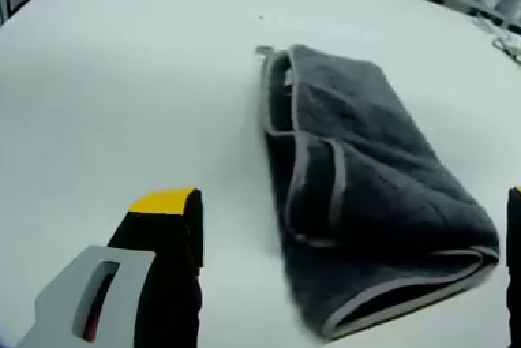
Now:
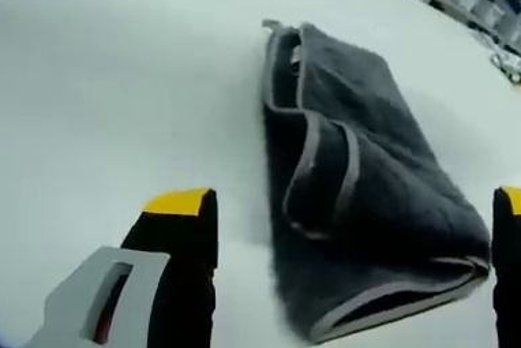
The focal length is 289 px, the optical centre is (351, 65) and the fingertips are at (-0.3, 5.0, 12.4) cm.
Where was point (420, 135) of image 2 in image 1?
[419, 136]
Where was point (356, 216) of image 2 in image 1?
[348, 222]
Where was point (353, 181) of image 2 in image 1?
[341, 191]
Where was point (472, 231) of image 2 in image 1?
[470, 221]
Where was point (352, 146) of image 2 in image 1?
[338, 160]
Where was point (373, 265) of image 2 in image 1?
[377, 264]
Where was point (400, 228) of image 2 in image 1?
[393, 227]
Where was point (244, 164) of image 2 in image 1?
[251, 185]
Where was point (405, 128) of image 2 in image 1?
[403, 131]
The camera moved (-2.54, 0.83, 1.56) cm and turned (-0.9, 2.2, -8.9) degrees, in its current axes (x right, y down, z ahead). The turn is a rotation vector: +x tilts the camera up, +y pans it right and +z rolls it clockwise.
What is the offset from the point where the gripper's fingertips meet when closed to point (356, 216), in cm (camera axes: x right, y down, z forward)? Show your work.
Same point in image 1: (348, 222)
Lens distortion: noticeable, but triangulation still works here
Corrected for the turn = (348, 222) rotated by (0.9, -2.2, 8.9) degrees = (313, 213)
Shift in x = 313 - 356 = -43 px
Pixels from centre = 313 - 351 = -38 px
Depth = (focal length * move right - pixels from centre * move ahead) / shift = (289 * (-2.54) - (-38) * 1.56) / (-43) = (-734.06 - (-59.28)) / (-43) = -674.78 / (-43) = 15.7 cm
Right of the camera: about 0.3 cm
Down from the camera: about 9.0 cm
From the fingertips = (right, down, depth) - fingertips = (0.3, 9.0, 15.7) - (-0.3, 5.0, 12.4) = (0.6, 4.0, 3.3) cm
Between the fingers? no
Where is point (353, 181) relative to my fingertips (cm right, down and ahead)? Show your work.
Same point in image 1: (341, 191)
Lens distortion: small
Corrected for the turn = (341, 191) rotated by (0.9, -2.2, 8.9) degrees = (311, 182)
Shift in x = 311 - 353 = -42 px
Pixels from centre = 311 - 351 = -40 px
Depth = (focal length * move right - pixels from centre * move ahead) / shift = (289 * (-2.54) - (-40) * 1.56) / (-42) = (-734.06 - (-62.4)) / (-42) = -671.66 / (-42) = 16.0 cm
Right of the camera: about 0.1 cm
Down from the camera: about 6.8 cm
From the fingertips = (right, down, depth) - fingertips = (0.1, 6.8, 16.0) - (-0.3, 5.0, 12.4) = (0.4, 1.8, 3.6) cm
Between the fingers? no
